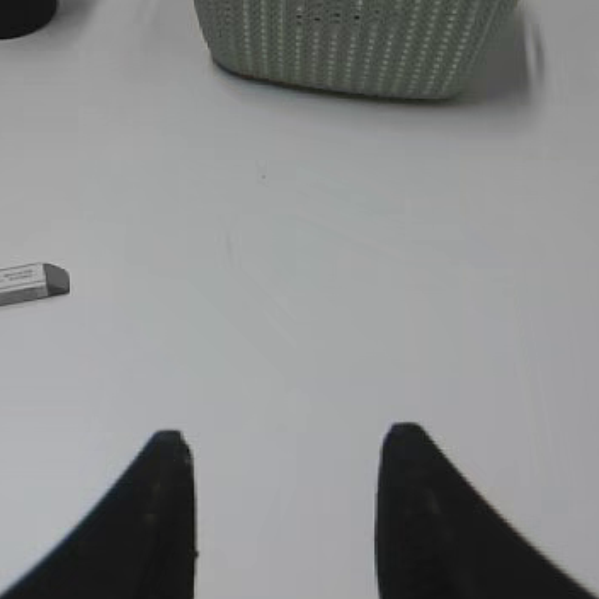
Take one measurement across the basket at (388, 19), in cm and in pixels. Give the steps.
Actual size ≈ 17.1 cm
Edges: (199, 20), (502, 20)
Size in pixels = 502 - 199 = 303 px
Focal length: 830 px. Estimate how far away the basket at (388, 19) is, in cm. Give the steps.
Distance = focal length · actual size / size in pixels = 830 · 17.1 / 303 = 46.8 cm
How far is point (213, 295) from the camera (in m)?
0.404
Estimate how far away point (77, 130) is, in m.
0.469
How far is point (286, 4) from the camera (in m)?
0.454
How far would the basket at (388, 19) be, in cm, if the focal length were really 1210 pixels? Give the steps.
Distance = focal length · actual size / size in pixels = 1210 · 17.1 / 303 = 68.3 cm
